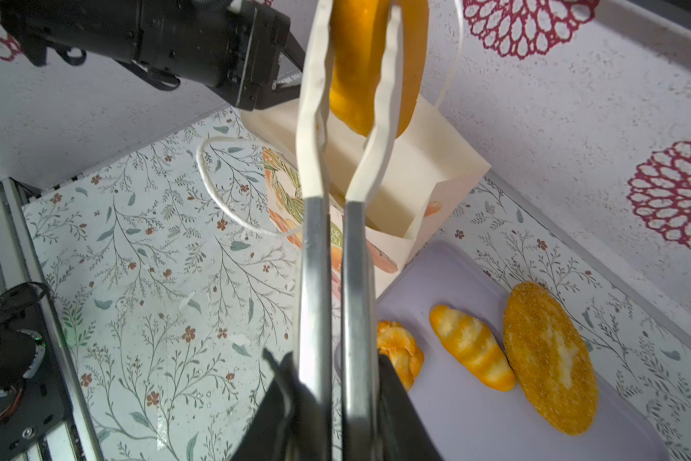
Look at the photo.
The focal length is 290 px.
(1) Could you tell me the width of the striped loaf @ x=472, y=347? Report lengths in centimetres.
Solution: 6.0 cm
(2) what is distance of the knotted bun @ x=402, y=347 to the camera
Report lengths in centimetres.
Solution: 37.8 cm
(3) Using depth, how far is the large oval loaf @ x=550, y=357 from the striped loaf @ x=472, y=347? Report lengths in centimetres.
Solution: 9.0 cm
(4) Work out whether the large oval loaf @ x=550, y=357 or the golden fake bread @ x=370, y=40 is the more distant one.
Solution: the large oval loaf
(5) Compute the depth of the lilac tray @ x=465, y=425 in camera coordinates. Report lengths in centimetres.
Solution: 37.8 cm
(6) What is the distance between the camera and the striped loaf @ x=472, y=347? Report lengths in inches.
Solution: 15.5 in
